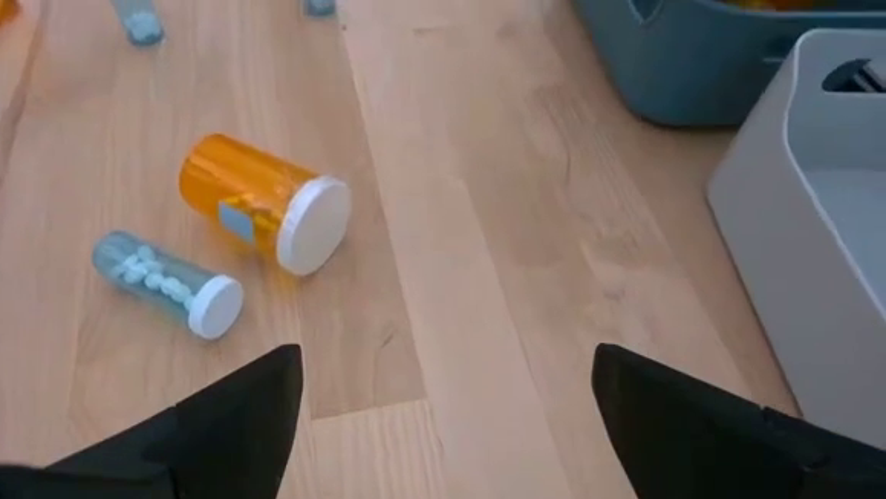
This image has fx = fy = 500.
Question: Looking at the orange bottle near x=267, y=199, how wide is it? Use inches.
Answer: Maybe 1.6 in.

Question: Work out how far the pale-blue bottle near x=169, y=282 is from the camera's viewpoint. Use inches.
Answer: The pale-blue bottle near x=169, y=282 sits about 8.0 in away.

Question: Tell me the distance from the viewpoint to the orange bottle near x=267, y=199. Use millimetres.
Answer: Roughly 203 mm.

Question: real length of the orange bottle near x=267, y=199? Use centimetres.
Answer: Approximately 7.7 cm.

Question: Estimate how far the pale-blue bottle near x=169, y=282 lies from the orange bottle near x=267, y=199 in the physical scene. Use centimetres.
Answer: Somewhere around 5.3 cm.

